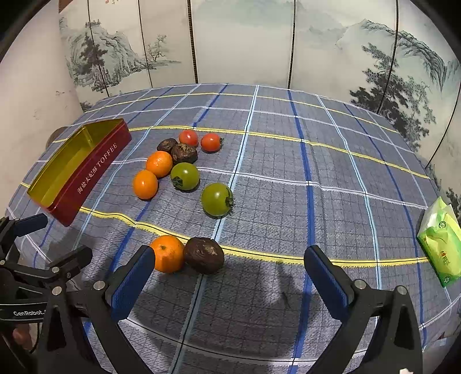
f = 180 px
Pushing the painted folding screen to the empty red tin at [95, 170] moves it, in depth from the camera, closer
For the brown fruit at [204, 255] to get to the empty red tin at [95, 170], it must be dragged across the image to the left.
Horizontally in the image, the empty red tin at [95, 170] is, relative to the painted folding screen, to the left.
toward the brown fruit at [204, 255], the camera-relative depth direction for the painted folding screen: closer
